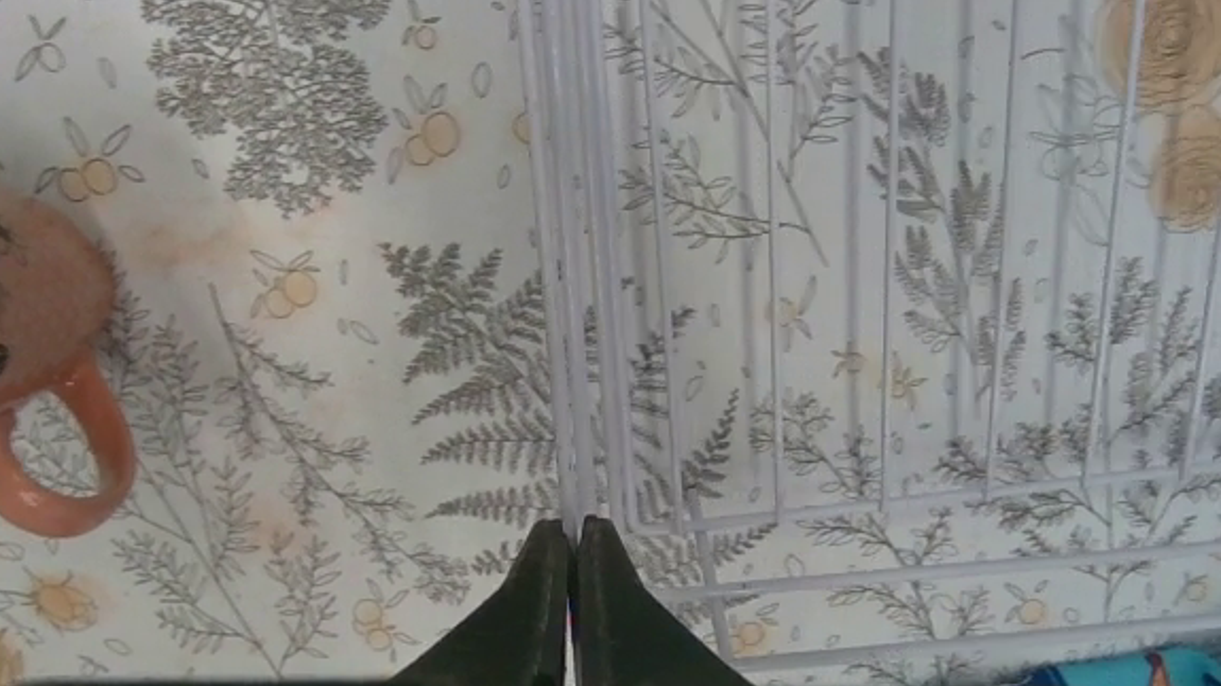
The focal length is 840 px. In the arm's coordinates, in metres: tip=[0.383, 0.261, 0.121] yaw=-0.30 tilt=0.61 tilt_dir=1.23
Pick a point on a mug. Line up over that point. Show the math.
Mug: at (11, 292)
Spot straight below the gripper: (572, 403)
Gap right in the image ≈ -0.122 m
Gap up in the image ≈ 0.040 m
Image right, in the arm's axes = (cos(yaw), sin(yaw)) = (cos(-0.30), sin(-0.30)) = (0.955, -0.296)
Image up, in the arm's axes = (-sin(yaw), cos(yaw)) = (0.296, 0.955)
Move = gap right · image right + gap up · image up = -0.122 · (0.955, -0.296) + 0.040 · (0.296, 0.955) = (-0.105, 0.074) m
Goal = tip + move = (0.383, 0.261) + (-0.105, 0.074) = (0.278, 0.335) m
Distance to move = √((-0.105)² + 0.074²) = 0.128 m
Already lined up (within 0.02 m)? 0.128 ≥ 0.02, so no
